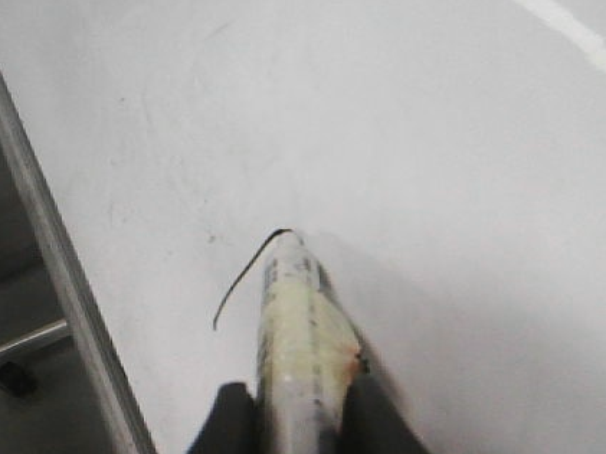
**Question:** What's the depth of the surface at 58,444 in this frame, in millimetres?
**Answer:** 1205 millimetres.

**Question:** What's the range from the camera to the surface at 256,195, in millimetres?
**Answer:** 223 millimetres.

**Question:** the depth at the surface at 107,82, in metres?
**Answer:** 0.294 metres.

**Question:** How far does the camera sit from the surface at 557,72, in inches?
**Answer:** 6.1 inches.

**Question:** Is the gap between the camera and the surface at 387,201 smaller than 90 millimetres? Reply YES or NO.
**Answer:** NO.

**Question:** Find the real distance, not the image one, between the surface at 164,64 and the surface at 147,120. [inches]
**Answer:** 0.9 inches.

